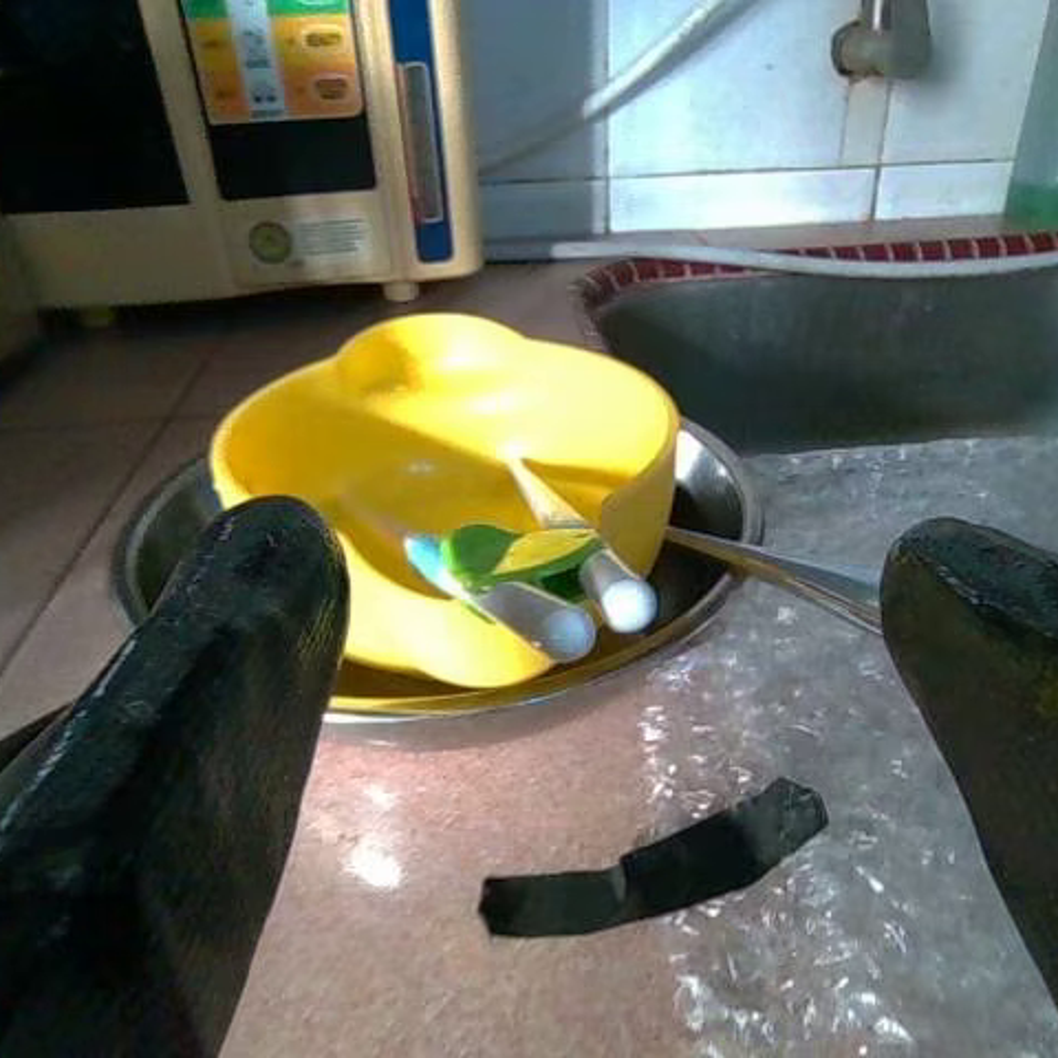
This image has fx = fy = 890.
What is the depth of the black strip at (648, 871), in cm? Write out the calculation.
Real size: about 6.3 cm
Edges: (488, 927), (826, 811)
Size in the image = sqrt((826 - 488)^2 + (927 - 811)^2) = 357 px
Distance from the camera = focal length * real size / size in the image = 890 * 6.3 / 357 = 15.7 cm
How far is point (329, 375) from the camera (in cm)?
24.0
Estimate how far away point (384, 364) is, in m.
0.259
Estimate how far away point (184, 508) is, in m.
0.236
